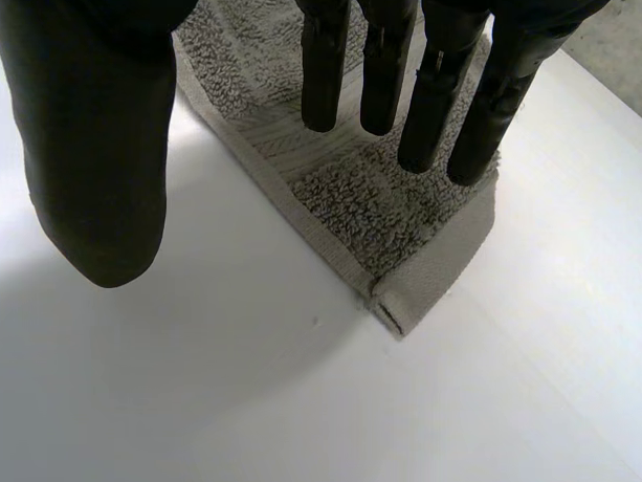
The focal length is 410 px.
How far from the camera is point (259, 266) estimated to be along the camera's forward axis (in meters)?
0.130

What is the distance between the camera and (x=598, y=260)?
231 mm

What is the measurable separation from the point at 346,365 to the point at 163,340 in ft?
0.175

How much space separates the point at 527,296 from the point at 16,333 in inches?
7.38

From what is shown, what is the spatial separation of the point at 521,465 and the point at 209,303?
0.113m

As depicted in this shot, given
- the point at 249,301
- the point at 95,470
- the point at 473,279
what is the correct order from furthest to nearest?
the point at 473,279 → the point at 249,301 → the point at 95,470

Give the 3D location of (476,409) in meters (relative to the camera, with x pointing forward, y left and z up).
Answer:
(0.138, -0.052, -0.056)

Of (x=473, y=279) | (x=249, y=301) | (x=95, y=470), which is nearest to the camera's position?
(x=95, y=470)

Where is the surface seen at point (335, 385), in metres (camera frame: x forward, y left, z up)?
(0.121, -0.004, -0.042)

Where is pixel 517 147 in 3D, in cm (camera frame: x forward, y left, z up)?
(27.6, -13.1, 6.2)

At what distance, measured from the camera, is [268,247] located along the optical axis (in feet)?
0.442

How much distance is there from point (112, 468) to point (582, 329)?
194 millimetres

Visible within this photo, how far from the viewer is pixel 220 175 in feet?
0.450

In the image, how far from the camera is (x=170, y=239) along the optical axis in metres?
0.122

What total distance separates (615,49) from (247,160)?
0.598m

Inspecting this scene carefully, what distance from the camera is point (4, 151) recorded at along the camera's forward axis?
117mm

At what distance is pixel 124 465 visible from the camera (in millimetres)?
94

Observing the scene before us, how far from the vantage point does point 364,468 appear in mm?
114

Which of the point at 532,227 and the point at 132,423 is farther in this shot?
the point at 532,227

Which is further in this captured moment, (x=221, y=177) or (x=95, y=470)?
(x=221, y=177)

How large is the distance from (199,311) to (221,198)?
0.127 ft

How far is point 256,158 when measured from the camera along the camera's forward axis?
0.150 metres

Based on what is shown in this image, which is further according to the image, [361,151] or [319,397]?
[361,151]
